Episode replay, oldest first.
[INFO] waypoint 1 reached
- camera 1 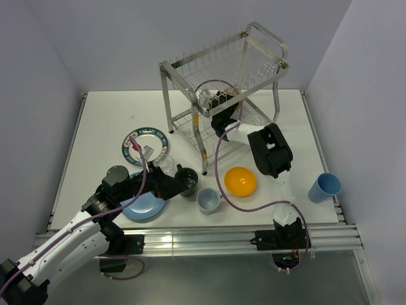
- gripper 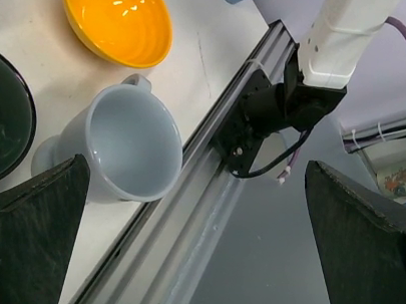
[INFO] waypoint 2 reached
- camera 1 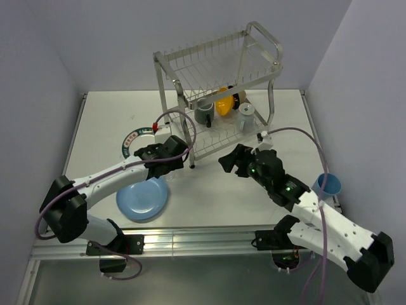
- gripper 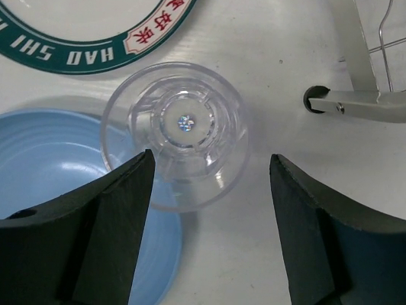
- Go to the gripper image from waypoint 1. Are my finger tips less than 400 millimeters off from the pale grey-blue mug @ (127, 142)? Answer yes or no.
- Yes
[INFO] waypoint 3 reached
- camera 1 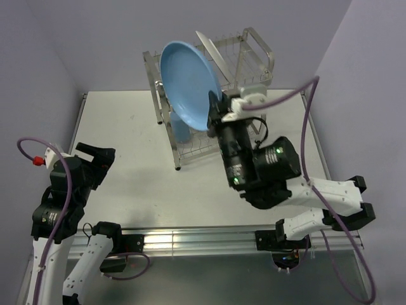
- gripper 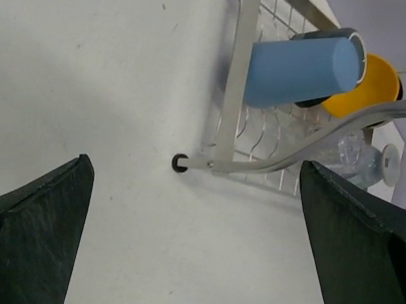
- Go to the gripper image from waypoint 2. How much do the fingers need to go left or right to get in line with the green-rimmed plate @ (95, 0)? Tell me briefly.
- 96 millimeters left, roughly.
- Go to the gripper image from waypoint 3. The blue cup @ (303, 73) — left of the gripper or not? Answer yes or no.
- No
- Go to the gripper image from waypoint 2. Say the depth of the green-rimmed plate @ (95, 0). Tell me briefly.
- Depth: 232 millimeters.
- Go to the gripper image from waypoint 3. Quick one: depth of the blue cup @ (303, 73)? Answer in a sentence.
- It's about 433 millimeters away.
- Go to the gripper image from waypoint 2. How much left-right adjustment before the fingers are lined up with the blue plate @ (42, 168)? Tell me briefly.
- Looks like 144 millimeters left.
